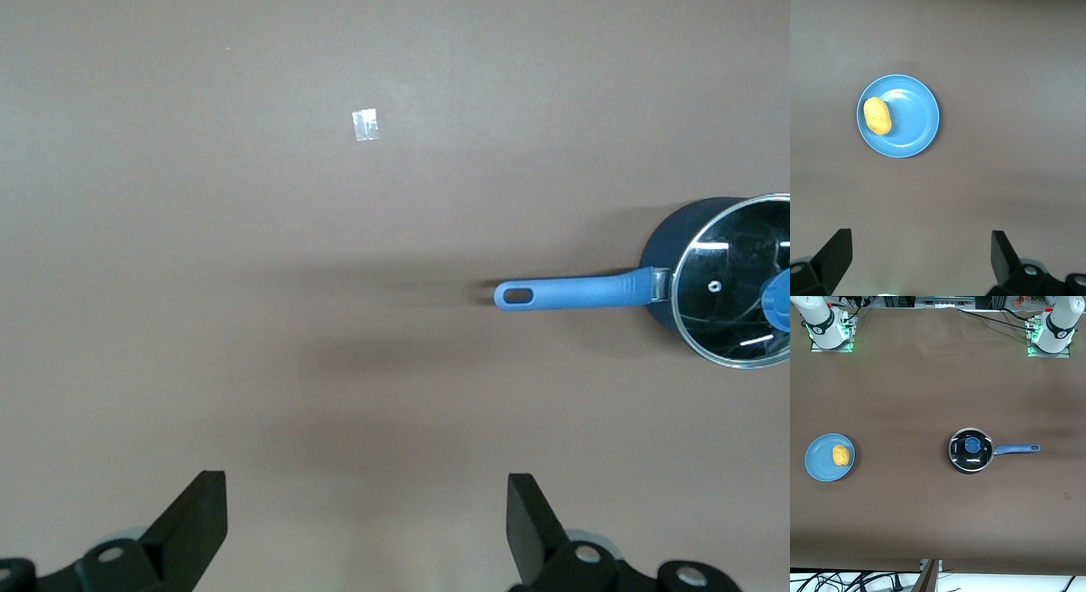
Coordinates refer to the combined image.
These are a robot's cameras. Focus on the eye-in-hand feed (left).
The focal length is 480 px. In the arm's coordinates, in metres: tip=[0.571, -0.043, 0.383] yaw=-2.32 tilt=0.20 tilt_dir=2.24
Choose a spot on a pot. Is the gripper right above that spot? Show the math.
Pot: at (673, 247)
Going straight down, the gripper lands at: (399, 257)
Error right in the image ~ 0.272 m
Error up in the image ~ 0.020 m
Image right, in the arm's axes = (cos(yaw), sin(yaw)) = (cos(-2.32), sin(-2.32)) = (-0.681, -0.732)
Image up, in the arm's axes = (-sin(yaw), cos(yaw)) = (0.732, -0.681)
Move = error right * image right + error up * image up = 0.272 * (-0.681, -0.732) + 0.020 * (0.732, -0.681) = (-0.171, -0.213) m
New position = tip + move = (0.571, -0.043) + (-0.171, -0.213) = (0.400, -0.256) m
Distance to move = sqrt((-0.171)**2 + (-0.213)**2) = 0.273 m
Lined up (within 0.02 m)? 0.273 >= 0.02, so no
